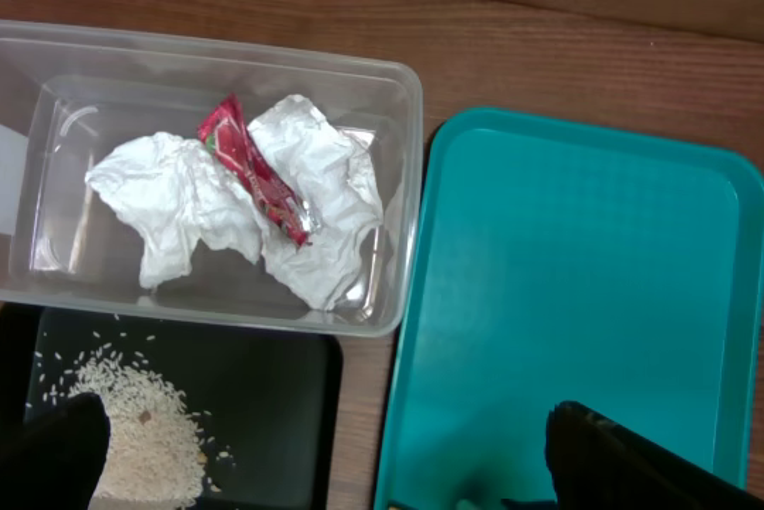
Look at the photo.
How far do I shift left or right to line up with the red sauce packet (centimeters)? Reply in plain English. Taken left-right from the claw, the red sauce packet is located 5.8 cm to the left.
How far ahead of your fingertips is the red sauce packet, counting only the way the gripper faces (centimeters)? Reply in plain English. The remaining forward travel before the fingers are even with the red sauce packet is 28.2 cm.
